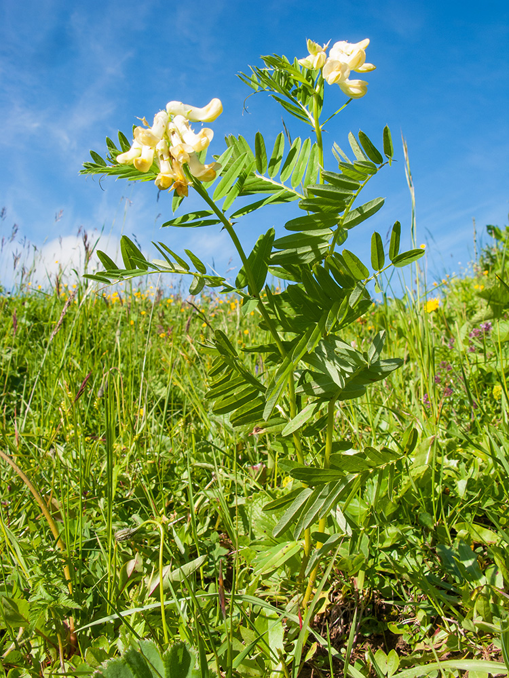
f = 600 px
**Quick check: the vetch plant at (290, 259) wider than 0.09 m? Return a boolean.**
True

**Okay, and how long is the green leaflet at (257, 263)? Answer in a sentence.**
I'd guess 0.040 m.

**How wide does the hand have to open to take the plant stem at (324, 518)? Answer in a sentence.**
It's about 0.004 m across.

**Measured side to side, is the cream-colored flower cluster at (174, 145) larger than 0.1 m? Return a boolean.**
False

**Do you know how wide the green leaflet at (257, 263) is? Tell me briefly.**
Probably around 0.013 m.

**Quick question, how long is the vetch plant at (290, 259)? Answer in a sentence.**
My estimate is 0.311 m.

